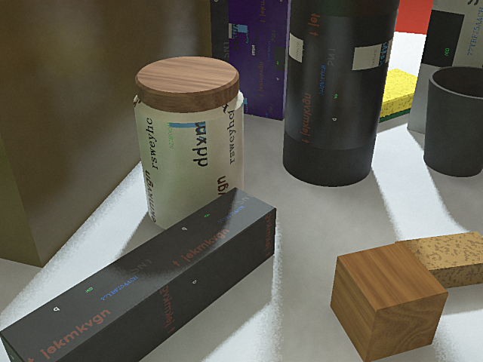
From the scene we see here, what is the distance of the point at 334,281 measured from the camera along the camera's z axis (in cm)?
31.3

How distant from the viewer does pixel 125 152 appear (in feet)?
1.494

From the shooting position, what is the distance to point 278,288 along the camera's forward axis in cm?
34.3

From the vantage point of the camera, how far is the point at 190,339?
1.004ft

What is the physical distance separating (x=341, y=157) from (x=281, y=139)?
0.108 meters

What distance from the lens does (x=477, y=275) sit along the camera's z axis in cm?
33.9

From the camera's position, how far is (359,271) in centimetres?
29.1

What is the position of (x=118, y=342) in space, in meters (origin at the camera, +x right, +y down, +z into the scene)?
(-0.069, 0.090, 0.270)

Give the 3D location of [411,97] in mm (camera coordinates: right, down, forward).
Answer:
(200, -98, 566)

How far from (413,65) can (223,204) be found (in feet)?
1.611

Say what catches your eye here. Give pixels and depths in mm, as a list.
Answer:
- block (386, 301): 271 mm
- cup (454, 121): 429 mm

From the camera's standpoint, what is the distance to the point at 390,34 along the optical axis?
38.7cm

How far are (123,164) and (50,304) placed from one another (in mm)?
202

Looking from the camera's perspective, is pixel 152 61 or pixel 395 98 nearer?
pixel 152 61

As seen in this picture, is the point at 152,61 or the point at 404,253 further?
the point at 152,61

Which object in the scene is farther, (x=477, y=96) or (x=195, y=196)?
(x=477, y=96)

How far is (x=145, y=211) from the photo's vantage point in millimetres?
418

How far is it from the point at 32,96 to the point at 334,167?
25.6 centimetres
